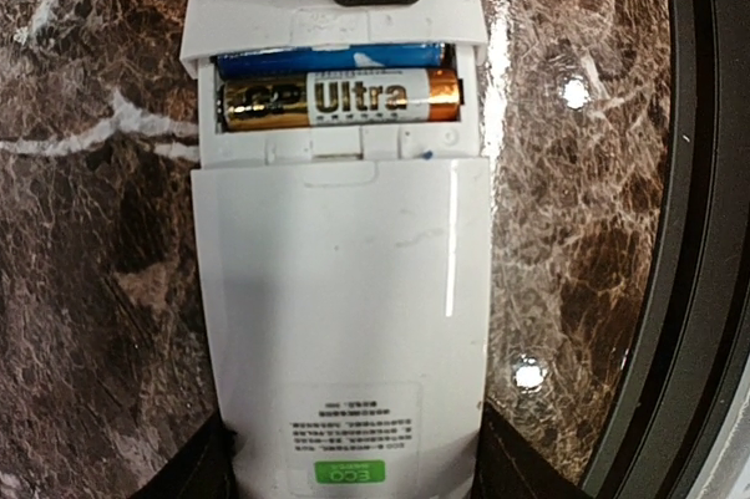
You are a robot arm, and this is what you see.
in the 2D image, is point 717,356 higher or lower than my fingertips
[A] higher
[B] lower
A
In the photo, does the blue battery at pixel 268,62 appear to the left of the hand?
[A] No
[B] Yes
B
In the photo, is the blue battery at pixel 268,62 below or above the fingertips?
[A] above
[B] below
A
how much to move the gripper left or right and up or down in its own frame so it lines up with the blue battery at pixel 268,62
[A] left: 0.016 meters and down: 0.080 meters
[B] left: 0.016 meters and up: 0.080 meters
B
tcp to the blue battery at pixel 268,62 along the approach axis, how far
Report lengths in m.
0.013 meters
